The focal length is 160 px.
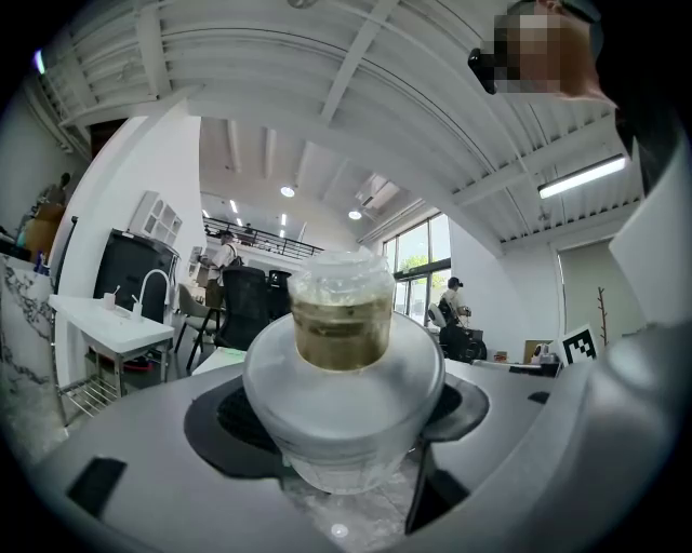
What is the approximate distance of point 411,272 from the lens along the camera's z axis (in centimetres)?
509.2

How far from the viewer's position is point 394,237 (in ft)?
21.122

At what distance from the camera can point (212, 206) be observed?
5722mm

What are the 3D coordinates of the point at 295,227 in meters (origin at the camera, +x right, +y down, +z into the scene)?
(-2.213, -2.227, 7.050)

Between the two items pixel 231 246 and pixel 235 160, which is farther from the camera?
pixel 235 160

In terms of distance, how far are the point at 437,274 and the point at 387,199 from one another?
3215 mm

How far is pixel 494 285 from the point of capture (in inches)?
100.77

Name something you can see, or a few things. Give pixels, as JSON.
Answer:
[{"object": "bottle", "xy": [340, 355]}]

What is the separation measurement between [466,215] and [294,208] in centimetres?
651.2

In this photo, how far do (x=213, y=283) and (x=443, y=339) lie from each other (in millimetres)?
3691

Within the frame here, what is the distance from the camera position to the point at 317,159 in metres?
4.966

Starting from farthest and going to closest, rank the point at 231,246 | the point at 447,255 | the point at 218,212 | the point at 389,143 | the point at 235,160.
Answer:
1. the point at 218,212
2. the point at 235,160
3. the point at 447,255
4. the point at 231,246
5. the point at 389,143

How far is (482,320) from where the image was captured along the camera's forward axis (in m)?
2.655

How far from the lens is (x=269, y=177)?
607.0 cm

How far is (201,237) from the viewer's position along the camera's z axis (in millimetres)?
3255

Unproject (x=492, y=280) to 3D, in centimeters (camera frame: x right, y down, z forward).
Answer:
(298.1, 8.0, 262.5)

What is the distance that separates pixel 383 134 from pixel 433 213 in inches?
161.79

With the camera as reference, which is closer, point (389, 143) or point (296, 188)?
point (389, 143)
